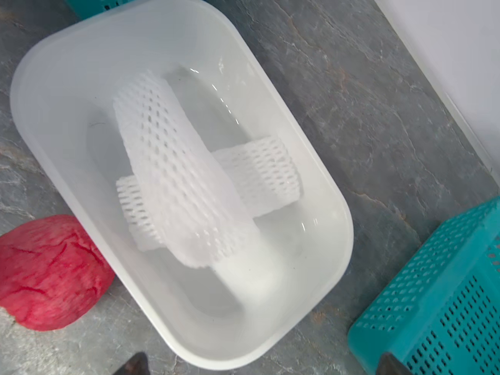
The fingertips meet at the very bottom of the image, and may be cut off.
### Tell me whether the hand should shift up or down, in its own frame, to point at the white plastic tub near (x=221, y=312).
For pointing at the white plastic tub near (x=221, y=312), the required vertical shift in gripper coordinates is down.

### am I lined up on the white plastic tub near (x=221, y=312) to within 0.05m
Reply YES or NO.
NO

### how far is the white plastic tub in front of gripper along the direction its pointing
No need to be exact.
Counting only the direction the gripper points, the white plastic tub is ahead of the jaw tips by 0.11m.

